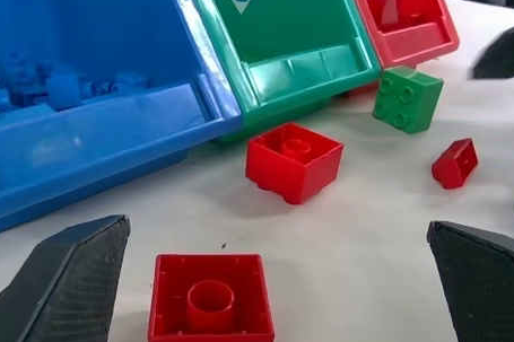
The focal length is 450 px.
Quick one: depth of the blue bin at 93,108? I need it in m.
Maybe 0.171 m.
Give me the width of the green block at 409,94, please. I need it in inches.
1.4 in
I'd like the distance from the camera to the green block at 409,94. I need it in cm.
The camera is 27.2 cm from the green block at 409,94.
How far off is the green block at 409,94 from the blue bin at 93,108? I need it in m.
Straight line: 0.191 m.
